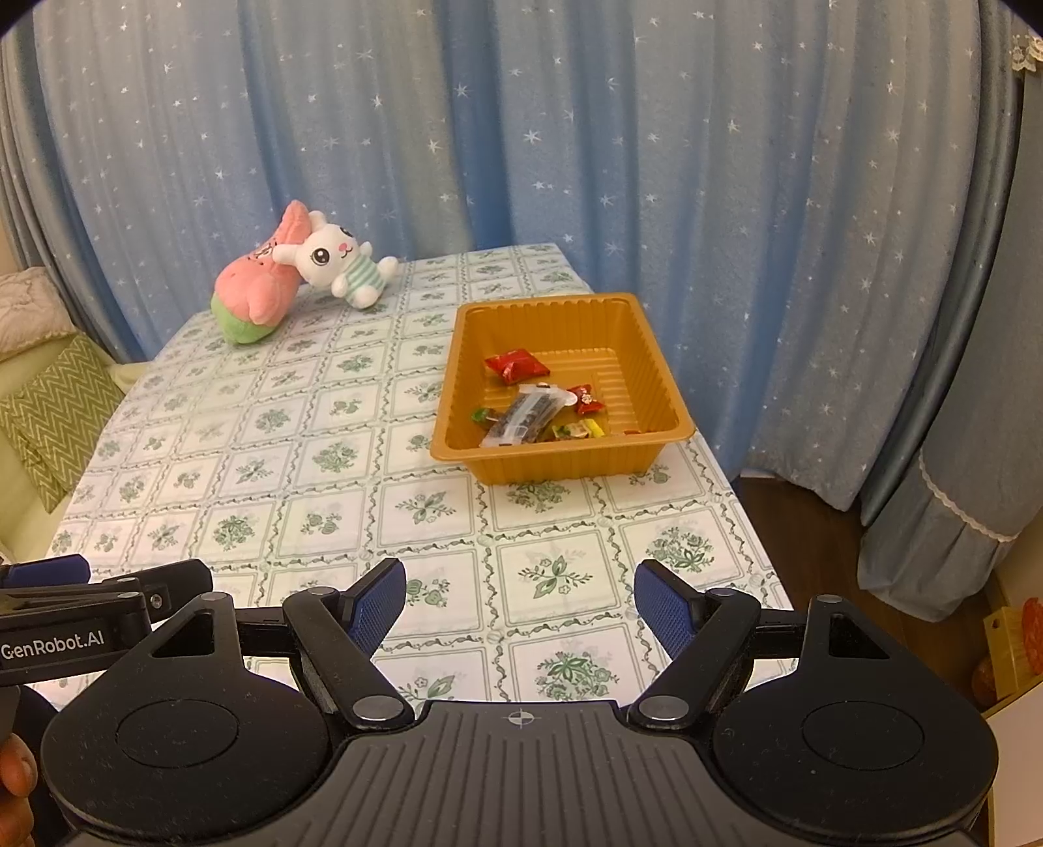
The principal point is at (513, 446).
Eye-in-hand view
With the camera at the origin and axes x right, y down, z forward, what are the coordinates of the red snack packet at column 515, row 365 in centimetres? [-0.4, -9.3, 53.1]
